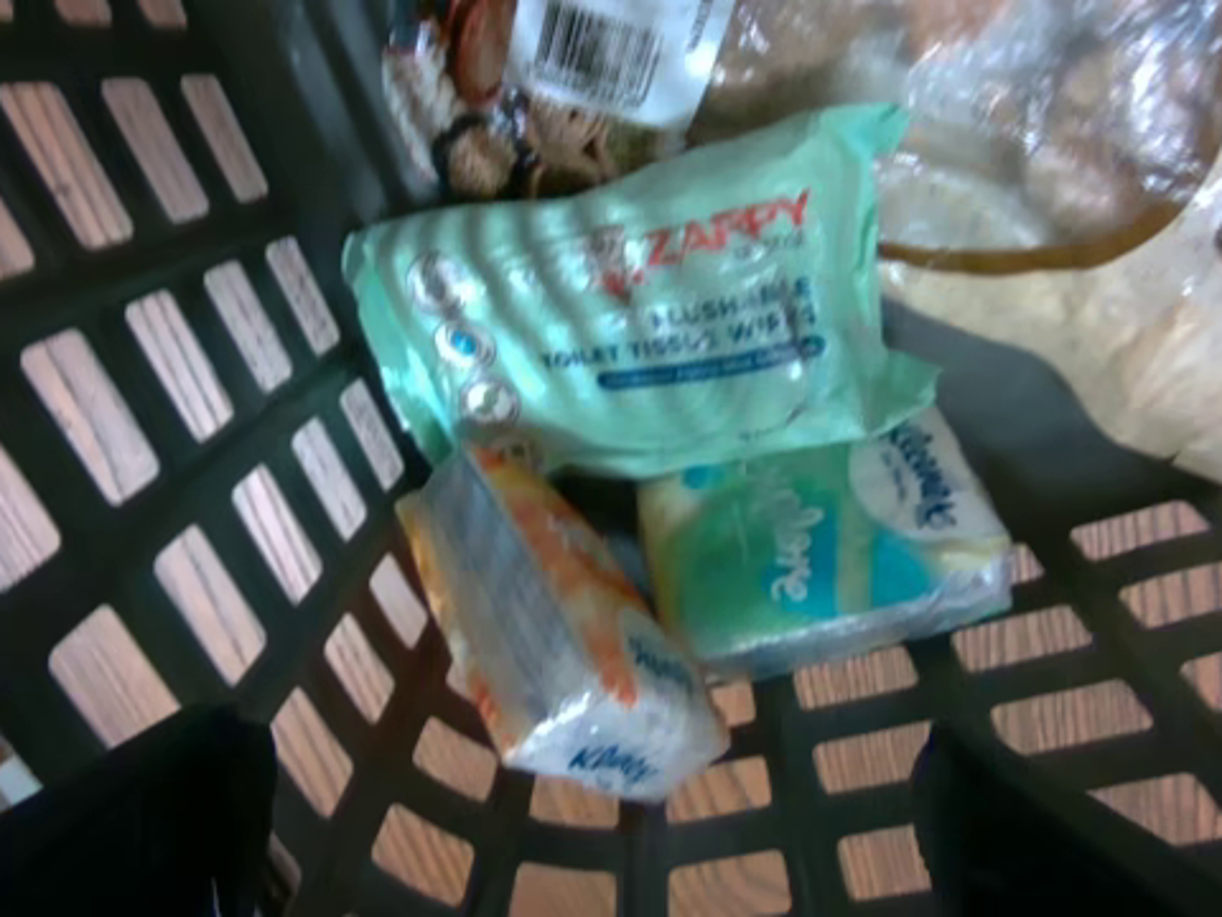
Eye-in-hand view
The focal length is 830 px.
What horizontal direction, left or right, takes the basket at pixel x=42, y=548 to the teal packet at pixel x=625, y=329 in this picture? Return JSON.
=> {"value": "right"}
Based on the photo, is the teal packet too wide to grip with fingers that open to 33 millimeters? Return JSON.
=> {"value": true}
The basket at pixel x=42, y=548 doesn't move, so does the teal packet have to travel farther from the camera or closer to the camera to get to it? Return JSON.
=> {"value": "closer"}
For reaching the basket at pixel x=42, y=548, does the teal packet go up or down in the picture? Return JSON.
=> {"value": "down"}
